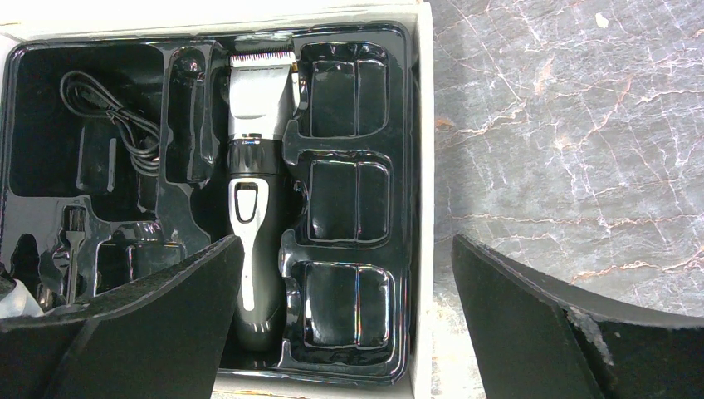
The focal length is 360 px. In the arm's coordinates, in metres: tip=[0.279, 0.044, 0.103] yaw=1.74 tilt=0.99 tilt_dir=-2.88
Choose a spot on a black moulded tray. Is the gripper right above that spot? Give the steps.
Black moulded tray: at (154, 216)
Where the gripper would land: (360, 240)
Error right in the picture ≈ -0.132 m
Error up in the picture ≈ 0.015 m
Picture right, in the arm's axes = (cos(yaw), sin(yaw)) = (cos(1.74), sin(1.74)) = (-0.168, 0.986)
Picture up, in the arm's axes = (-sin(yaw), cos(yaw)) = (-0.986, -0.168)
Move = error right * picture right + error up * picture up = -0.132 * (-0.168, 0.986) + 0.015 * (-0.986, -0.168) = (0.007, -0.133) m
Target = tip + move = (0.279, 0.044) + (0.007, -0.133) = (0.286, -0.089) m
Length of the move = sqrt(0.007^2 + (-0.133)^2) = 0.133 m
Lined up (within 0.02 m)? 0.133 >= 0.02, so no
